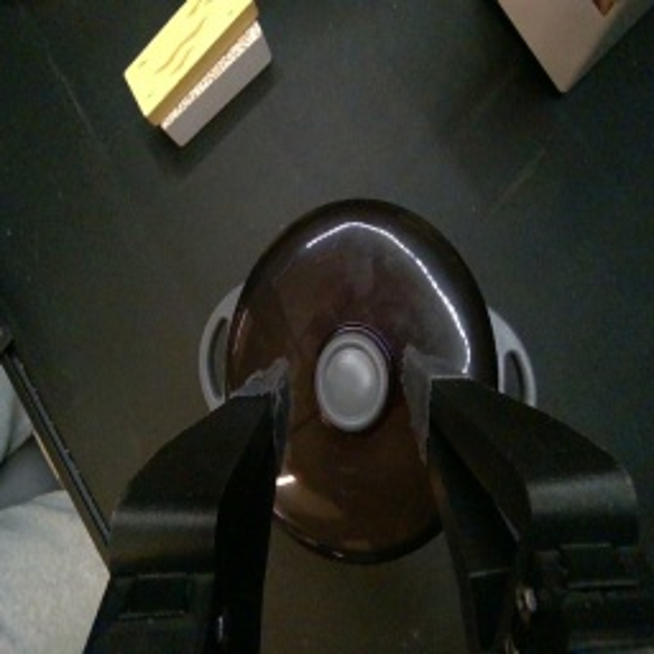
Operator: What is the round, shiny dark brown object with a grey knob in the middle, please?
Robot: A pot lid
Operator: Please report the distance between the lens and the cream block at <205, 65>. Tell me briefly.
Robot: Around 22.0 centimetres.
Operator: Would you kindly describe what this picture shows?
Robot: A black two-fingered gripper is positioned over a lidded pot with grey handles on a dark surface, with a yellow and grey block nearby.
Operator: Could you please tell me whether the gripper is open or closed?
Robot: The gripper is open.
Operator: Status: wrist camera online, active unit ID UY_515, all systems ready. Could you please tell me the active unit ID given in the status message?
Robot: UY_515
